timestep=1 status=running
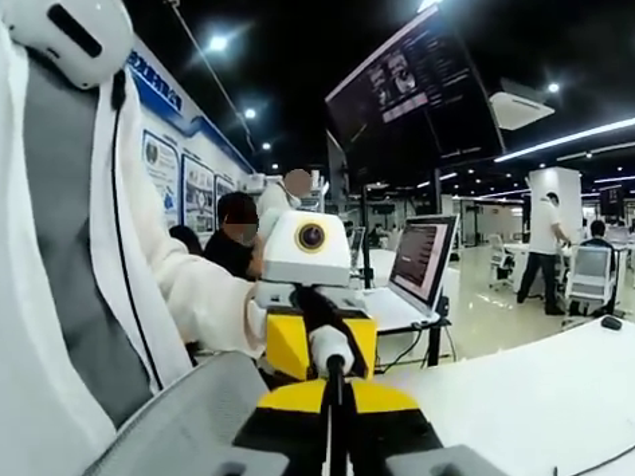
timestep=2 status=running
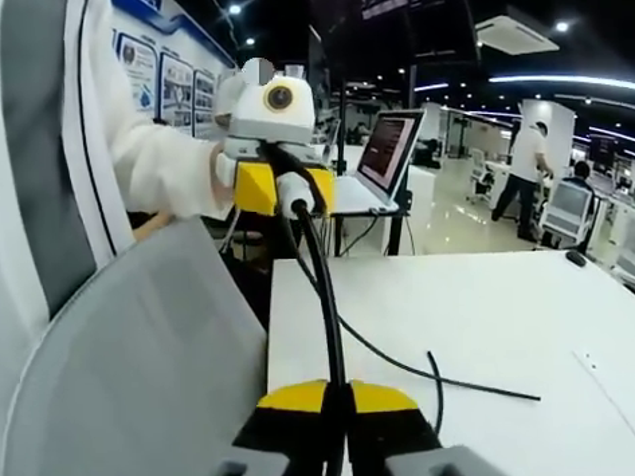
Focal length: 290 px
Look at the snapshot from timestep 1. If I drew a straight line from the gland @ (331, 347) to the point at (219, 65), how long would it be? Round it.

That's roughly 3.1 metres.

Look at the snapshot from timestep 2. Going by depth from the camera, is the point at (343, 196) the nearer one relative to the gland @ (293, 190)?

Nope

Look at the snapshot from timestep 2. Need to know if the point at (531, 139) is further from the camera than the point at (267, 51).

Nope

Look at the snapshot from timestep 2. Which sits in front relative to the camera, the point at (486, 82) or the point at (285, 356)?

the point at (285, 356)

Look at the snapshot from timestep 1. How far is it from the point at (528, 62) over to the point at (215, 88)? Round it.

roughly 3.4 metres

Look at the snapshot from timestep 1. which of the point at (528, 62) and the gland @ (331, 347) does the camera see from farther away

The point at (528, 62) is the farther one.

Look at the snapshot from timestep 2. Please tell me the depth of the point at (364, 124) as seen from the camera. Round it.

Looks like 5.0 metres.

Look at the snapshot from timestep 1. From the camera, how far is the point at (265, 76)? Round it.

The camera is 2.7 metres from the point at (265, 76).

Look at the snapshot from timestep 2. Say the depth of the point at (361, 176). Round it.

I'd say 0.9 metres.

